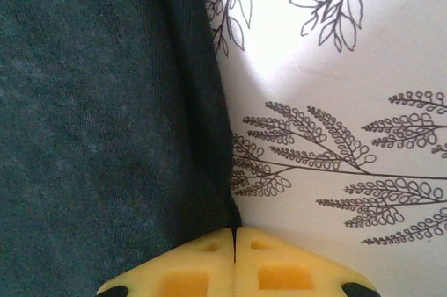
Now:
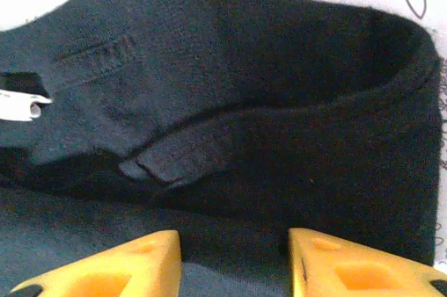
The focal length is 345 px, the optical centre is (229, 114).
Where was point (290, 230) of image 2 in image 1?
on the gripper
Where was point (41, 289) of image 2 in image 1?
on the gripper
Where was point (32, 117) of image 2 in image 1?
out of view
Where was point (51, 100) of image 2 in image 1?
out of view
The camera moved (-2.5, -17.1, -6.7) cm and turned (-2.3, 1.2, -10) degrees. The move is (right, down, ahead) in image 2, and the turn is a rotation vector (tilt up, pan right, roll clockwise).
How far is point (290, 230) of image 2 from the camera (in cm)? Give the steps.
In image 1: it moves with the camera, so can't triangulate
Depth ≈ 8.8 cm
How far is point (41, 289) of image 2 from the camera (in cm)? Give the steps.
In image 1: it moves with the camera, so can't triangulate
Depth ≈ 6.2 cm
